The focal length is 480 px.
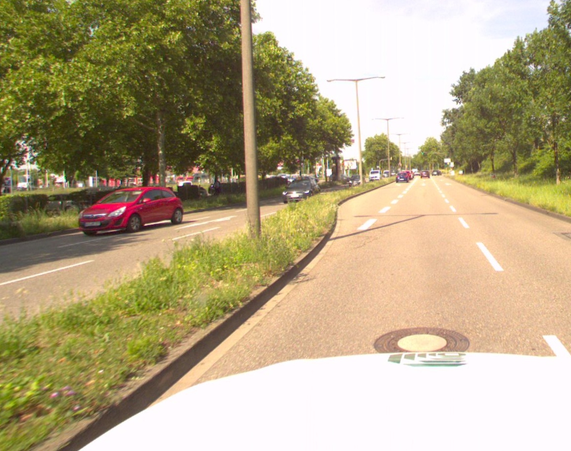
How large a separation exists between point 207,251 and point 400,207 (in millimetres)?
15261

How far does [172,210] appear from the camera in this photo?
1988 centimetres

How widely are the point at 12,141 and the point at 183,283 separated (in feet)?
90.7

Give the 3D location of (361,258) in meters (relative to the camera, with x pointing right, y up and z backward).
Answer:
(1.41, -0.59, -8.74)

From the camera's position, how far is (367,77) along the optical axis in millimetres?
41476

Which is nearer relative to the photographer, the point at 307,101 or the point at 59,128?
the point at 59,128

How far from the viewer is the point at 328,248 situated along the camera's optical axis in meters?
10.1

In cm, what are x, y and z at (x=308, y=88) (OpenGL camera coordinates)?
(207, 1127, -4024)

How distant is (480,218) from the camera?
15.0 metres

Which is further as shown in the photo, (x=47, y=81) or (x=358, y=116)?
(x=358, y=116)

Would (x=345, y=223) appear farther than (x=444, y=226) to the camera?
Yes

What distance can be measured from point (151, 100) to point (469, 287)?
1052 inches

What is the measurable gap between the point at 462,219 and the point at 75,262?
34.2 ft

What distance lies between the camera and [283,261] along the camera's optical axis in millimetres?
7453

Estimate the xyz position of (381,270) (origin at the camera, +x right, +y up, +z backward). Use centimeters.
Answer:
(153, -71, -750)

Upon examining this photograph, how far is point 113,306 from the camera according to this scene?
5.52m

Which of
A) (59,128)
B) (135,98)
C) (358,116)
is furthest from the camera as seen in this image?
(358,116)

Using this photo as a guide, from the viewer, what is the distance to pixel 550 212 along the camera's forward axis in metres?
14.6

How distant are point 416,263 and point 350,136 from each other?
66.2 metres

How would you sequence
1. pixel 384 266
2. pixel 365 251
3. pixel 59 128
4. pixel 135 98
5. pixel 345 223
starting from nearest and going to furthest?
pixel 384 266 < pixel 365 251 < pixel 345 223 < pixel 135 98 < pixel 59 128

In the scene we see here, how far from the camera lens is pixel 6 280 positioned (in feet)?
32.4

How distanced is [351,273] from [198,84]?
83.6ft

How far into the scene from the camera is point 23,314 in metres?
5.15
